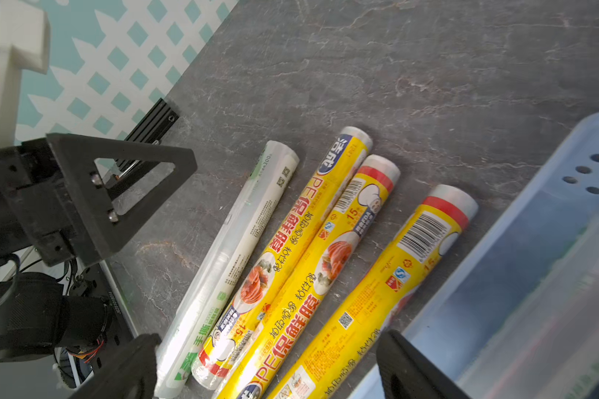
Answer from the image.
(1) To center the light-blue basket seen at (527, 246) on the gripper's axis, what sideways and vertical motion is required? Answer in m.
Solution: It's 0.227 meters to the right and 0.032 meters down.
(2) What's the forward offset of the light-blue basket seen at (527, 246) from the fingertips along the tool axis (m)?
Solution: 0.118 meters more.
